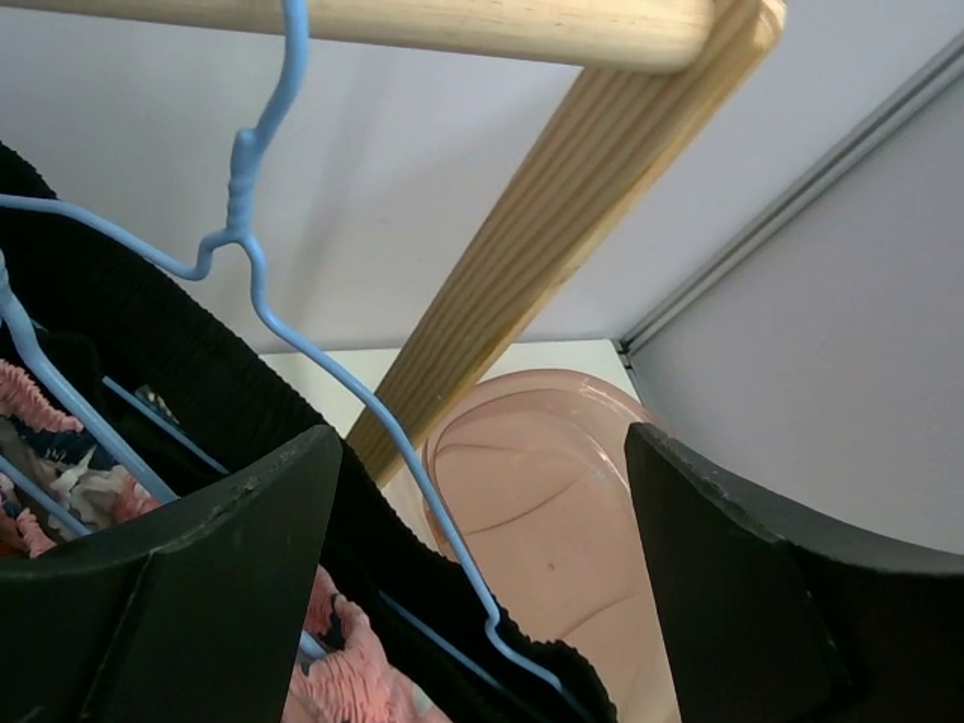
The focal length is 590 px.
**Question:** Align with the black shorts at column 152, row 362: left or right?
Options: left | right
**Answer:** left

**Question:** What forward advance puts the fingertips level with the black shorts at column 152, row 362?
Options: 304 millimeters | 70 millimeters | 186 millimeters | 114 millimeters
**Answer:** 70 millimeters

